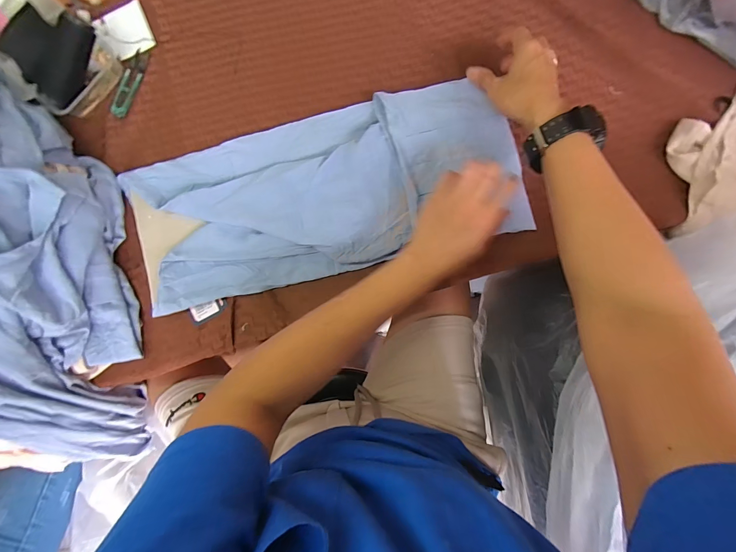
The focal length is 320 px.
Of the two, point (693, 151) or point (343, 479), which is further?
point (693, 151)

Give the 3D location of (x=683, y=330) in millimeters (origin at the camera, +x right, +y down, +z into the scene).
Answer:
(220, 38, 221)

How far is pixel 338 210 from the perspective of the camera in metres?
0.41

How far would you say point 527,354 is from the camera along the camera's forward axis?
1.406 feet

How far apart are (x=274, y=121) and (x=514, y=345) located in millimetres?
468

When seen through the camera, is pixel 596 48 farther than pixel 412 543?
Yes

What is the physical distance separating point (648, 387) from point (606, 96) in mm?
414

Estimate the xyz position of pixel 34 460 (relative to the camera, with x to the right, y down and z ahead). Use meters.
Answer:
(-0.552, 0.305, 0.527)

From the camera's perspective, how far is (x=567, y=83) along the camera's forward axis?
442 millimetres

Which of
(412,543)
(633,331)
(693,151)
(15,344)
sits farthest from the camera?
(693,151)

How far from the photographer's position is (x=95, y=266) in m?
0.42

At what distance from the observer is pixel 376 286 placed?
1.056ft

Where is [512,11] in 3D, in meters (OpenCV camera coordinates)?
(0.202, -0.369, 0.443)

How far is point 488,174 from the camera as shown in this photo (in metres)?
0.33

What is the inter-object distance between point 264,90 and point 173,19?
174mm

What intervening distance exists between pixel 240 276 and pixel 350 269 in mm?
148

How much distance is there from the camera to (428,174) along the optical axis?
0.41 metres

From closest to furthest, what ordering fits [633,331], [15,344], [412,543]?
[412,543], [633,331], [15,344]

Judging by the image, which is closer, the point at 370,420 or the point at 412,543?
the point at 412,543

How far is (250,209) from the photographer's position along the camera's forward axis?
16.55 inches

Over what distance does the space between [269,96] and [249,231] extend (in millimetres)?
202

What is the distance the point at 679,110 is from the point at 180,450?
660mm

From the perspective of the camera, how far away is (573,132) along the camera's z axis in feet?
1.00
